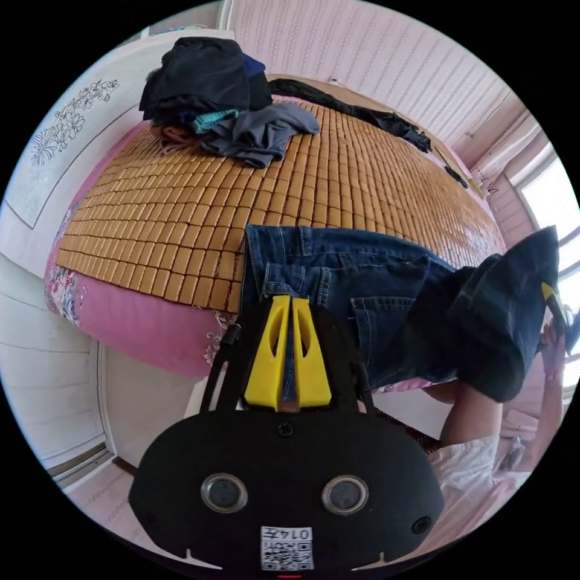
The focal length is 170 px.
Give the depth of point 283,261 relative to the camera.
0.200 m.
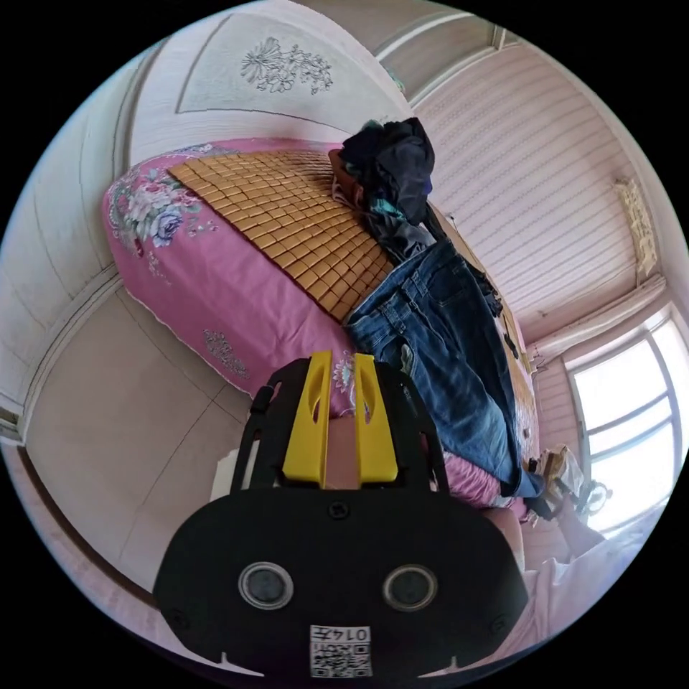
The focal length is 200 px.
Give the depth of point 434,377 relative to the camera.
0.328 m.
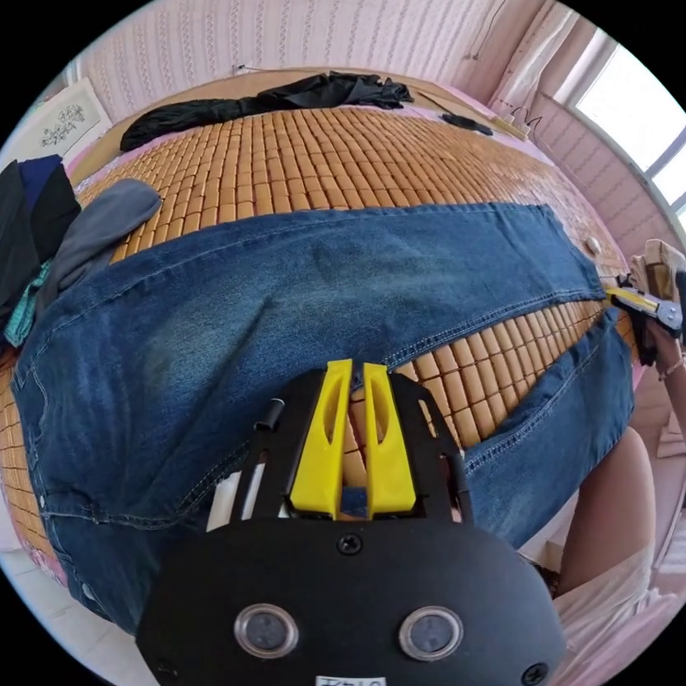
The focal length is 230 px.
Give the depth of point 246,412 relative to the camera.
0.153 m.
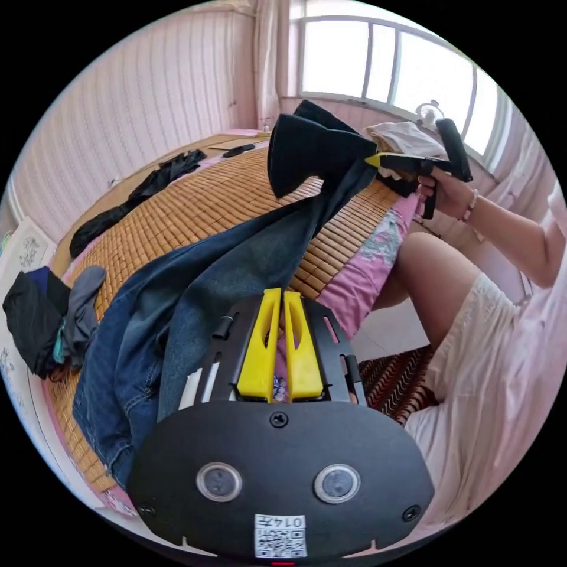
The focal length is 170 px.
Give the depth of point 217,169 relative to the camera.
0.567 m.
